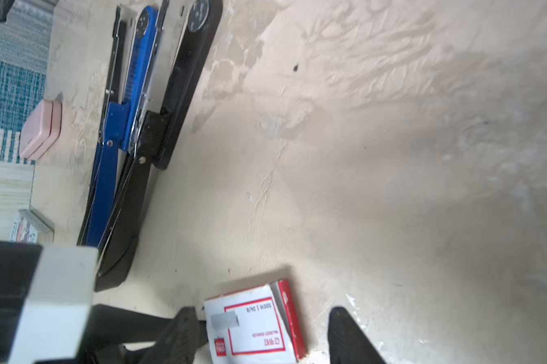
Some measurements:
- From the red label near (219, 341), is the gripper toward the left or right edge of the image?
= right
- Would the fingertips stop short of the red label with the gripper advancing 2.4 cm? Answer yes or no.
= Yes.
- The location of the box near (254, 334): how do I move the red label near (219, 341) there, using the camera's left/right, up/down and forward/back? Report lengths in cm. Use signs: + is left and up and forward.
= [-2.4, +1.4, -1.7]
